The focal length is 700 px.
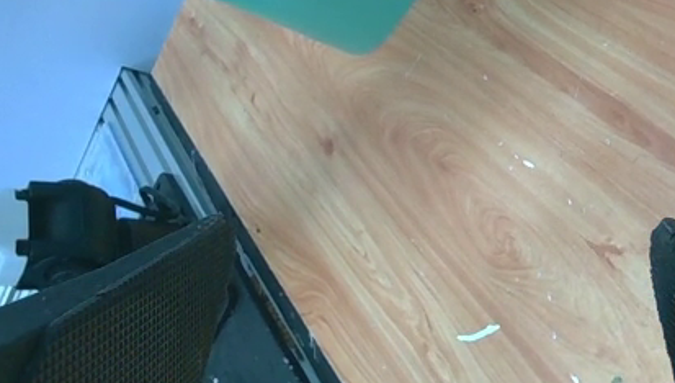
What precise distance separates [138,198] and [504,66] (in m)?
0.507

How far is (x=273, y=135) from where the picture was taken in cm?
63.0

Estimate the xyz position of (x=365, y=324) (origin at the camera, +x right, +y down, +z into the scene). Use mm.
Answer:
(22, 92, 504)

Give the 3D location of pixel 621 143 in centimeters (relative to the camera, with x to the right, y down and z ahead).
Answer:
(15.4, -2.6, 36.1)

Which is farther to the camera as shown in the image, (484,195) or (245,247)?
(245,247)

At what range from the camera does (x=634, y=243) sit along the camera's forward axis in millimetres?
348

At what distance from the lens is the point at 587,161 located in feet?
1.237

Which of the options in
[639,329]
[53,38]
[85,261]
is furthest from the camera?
[53,38]

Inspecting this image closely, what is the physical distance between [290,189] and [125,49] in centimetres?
40.6

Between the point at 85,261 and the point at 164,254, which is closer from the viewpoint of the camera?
the point at 164,254

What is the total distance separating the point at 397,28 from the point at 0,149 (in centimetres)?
58.9

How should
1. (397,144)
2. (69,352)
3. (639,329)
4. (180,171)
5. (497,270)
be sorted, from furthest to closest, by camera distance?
(180,171), (397,144), (497,270), (639,329), (69,352)

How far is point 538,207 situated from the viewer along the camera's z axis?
15.73 inches

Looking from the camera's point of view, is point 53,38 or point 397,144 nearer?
point 397,144

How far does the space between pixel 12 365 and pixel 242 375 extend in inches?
21.19

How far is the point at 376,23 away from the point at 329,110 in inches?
3.50

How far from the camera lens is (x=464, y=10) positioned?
0.469 m

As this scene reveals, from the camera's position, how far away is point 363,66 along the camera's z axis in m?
0.547

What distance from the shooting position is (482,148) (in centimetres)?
43.9

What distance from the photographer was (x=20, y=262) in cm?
58.3

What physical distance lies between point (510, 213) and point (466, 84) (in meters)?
0.097

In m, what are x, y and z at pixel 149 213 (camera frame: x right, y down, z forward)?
(-0.184, 0.020, 0.757)

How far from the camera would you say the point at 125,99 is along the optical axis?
88.9 cm
